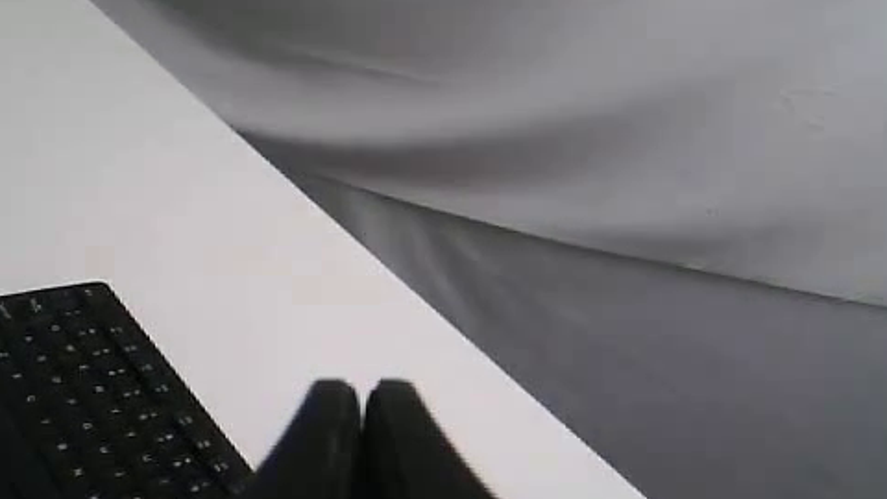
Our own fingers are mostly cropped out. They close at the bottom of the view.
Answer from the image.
**To get my fingers lined up with the keyboard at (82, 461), which way and how far do I move sideways?**
About 5.4 in left.

**Give me the depth of the keyboard.**
Roughly 18.8 in.

